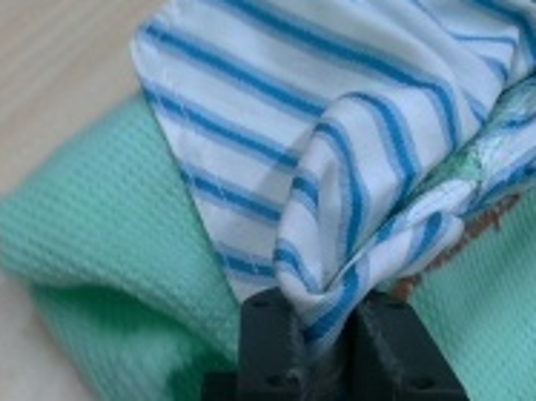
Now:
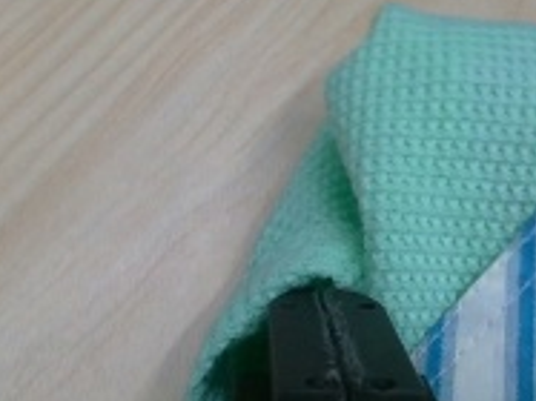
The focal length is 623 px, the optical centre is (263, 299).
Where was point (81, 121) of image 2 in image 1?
[36, 81]
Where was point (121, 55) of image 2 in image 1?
[67, 39]
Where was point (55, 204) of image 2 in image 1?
[15, 133]
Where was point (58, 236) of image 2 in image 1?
[16, 152]
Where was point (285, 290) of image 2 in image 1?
moved
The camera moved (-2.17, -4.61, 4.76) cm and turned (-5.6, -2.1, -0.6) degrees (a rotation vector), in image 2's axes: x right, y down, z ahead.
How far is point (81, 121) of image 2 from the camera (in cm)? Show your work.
Same point in image 1: (36, 81)
Lens distortion: small
Without the rotation = (36, 81) rotated by (5.6, 2.1, 0.6) degrees = (56, 11)
Parallax in y = 11 - 121 = -110 px
Pixels from centre = 11 - 299 = -288 px
Depth = (focal length * move down - pixels from centre * move ahead) / parallax = (623 * (-4.61) - (-288) * 4.76) / (-110) = (-2872.03 - (-1370.88)) / (-110) = -1501.15 / (-110) = 13.6 cm
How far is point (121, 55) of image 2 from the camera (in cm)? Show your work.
Same point in image 1: (67, 39)
Lens distortion: small
Without the rotation = (67, 39) rotated by (5.6, 2.1, 0.6) degrees = (86, -34)
Parallax in y = -34 - 55 = -89 px
Pixels from centre = -34 - 299 = -333 px
Depth = (focal length * move down - pixels from centre * move ahead) / parallax = (623 * (-4.61) - (-333) * 4.76) / (-89) = (-2872.03 - (-1585.08)) / (-89) = -1286.95 / (-89) = 14.5 cm
